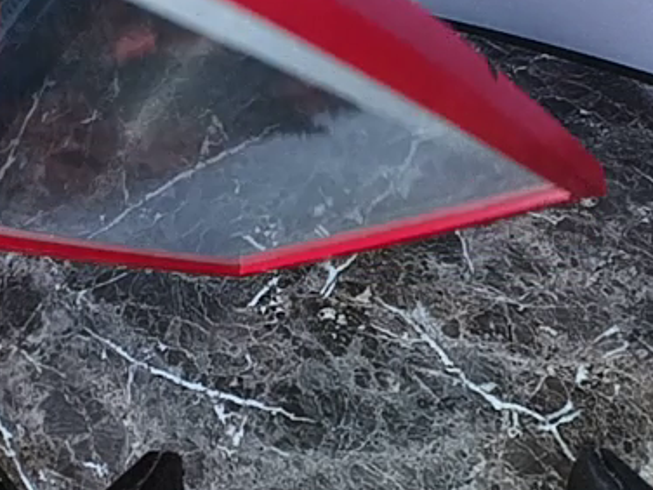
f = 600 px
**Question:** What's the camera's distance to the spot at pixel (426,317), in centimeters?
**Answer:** Maybe 50.1 cm.

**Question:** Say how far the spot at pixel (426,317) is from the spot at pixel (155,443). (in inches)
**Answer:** Somewhere around 10.6 in.

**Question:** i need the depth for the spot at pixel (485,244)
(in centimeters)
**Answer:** Roughly 51.6 cm.

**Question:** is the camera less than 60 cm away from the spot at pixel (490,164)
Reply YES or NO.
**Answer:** YES.

